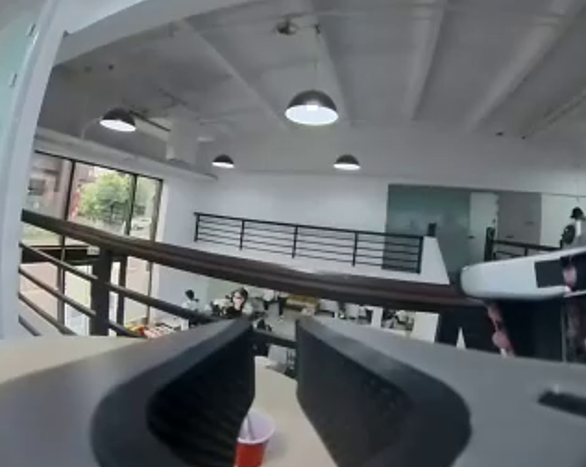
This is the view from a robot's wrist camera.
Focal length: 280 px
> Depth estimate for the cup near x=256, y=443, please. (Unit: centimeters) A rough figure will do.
about 35 centimeters
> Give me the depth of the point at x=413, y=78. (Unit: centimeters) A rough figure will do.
about 399 centimeters
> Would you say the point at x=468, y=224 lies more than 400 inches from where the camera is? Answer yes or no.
no
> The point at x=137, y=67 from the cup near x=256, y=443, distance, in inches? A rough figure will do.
about 187 inches
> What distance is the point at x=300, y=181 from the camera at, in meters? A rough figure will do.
about 6.61 meters
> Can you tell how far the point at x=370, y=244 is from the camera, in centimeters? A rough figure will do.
about 641 centimeters
